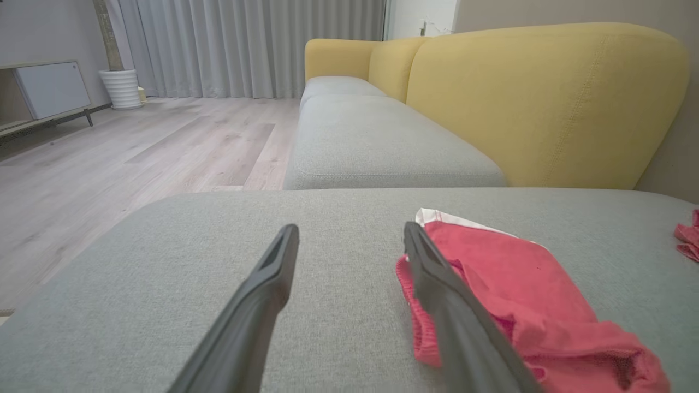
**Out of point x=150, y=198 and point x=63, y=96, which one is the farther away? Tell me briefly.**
Point x=63, y=96 lies farther out.

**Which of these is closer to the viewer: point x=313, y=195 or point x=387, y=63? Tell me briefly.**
The nearer one is point x=313, y=195.

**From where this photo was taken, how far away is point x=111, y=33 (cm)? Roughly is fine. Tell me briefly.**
About 244 cm from the camera.

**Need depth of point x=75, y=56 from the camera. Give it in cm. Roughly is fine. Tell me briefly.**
The depth is 222 cm.

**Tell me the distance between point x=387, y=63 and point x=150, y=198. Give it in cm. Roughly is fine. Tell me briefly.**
Roughly 171 cm.

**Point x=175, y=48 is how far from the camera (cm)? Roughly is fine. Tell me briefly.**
Looks like 313 cm.

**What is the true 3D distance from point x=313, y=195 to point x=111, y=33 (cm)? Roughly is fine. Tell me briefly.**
I'd say 344 cm.

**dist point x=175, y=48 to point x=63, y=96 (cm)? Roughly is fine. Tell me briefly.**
174 cm or so.

